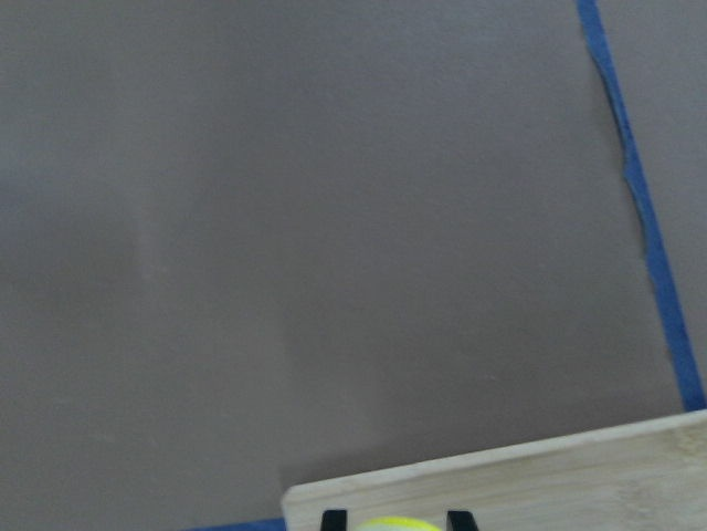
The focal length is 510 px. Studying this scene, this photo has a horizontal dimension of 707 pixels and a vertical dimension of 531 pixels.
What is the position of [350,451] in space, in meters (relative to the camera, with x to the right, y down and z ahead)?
(-0.002, 0.098, 0.265)

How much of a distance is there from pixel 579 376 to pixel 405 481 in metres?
0.101

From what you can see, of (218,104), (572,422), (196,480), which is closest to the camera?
(572,422)

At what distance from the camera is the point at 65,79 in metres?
0.330

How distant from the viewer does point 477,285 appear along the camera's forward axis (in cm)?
26.4

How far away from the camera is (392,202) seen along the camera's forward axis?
27.7 centimetres

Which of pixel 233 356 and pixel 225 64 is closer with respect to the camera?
pixel 233 356

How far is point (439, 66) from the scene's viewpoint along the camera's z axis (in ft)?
0.927

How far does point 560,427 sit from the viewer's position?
0.249 meters

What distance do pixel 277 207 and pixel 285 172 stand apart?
2.1 cm

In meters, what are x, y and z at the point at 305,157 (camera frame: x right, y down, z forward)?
(-0.028, -0.060, 0.290)

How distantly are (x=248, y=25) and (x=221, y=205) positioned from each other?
0.111 meters

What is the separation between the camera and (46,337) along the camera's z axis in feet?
0.983

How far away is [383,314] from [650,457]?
0.466 ft

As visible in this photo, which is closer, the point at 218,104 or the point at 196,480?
the point at 196,480

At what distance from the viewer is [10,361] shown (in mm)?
301

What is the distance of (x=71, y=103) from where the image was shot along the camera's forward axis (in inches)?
12.86

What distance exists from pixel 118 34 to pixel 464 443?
0.321 meters

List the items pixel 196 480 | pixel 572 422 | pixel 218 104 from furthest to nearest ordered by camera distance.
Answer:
pixel 218 104, pixel 196 480, pixel 572 422

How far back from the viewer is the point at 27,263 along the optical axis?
0.314 metres

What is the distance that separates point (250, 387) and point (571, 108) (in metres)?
0.225

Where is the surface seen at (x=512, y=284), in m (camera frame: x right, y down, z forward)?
(0.080, 0.011, 0.261)

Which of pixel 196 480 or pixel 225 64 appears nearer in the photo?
pixel 196 480
